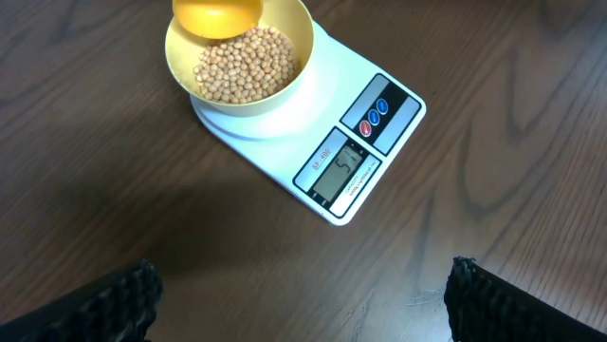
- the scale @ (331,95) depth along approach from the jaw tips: 8.8 inches
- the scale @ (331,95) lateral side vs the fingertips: right
